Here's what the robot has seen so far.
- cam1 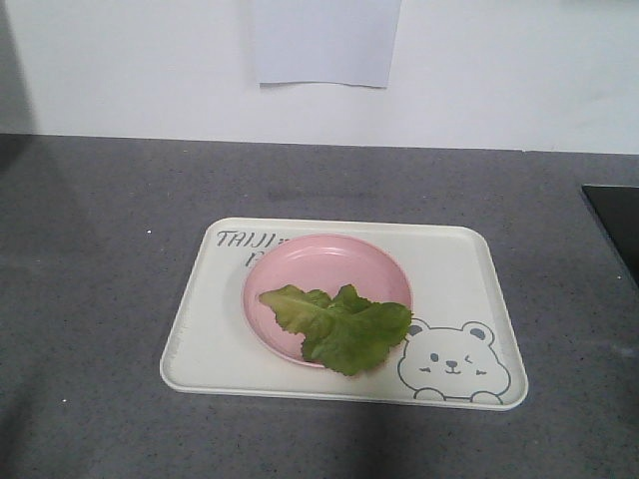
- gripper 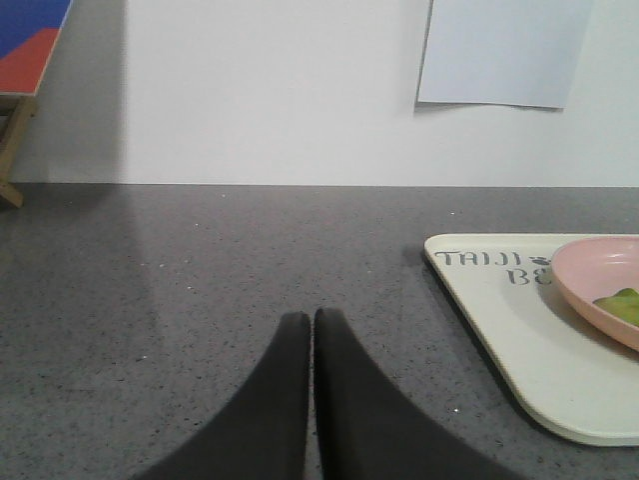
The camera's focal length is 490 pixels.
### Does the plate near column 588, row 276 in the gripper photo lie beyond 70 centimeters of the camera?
no

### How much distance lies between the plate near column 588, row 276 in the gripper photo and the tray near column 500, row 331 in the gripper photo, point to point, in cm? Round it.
About 12 centimeters.

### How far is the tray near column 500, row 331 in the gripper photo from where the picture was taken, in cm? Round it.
About 36 centimeters.

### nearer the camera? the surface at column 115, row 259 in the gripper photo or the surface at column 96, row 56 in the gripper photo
Should be the surface at column 115, row 259 in the gripper photo.

